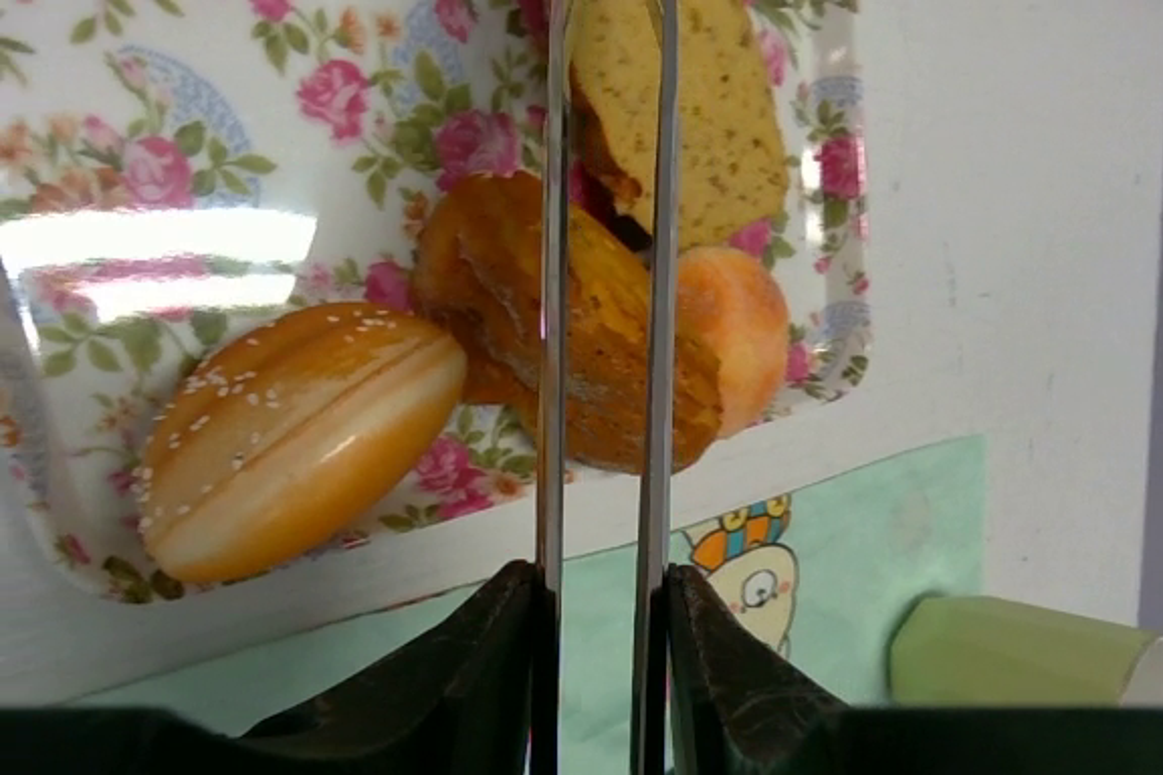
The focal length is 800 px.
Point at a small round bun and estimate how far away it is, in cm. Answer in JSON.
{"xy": [307, 418], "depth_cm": 16.4}
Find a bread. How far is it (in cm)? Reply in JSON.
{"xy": [733, 182], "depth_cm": 26.2}
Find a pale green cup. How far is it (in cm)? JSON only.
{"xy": [966, 650], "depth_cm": 37.2}
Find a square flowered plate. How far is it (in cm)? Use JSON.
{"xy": [223, 162], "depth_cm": 18.9}
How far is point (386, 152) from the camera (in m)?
0.213
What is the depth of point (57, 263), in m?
0.173
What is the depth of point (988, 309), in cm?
42.2
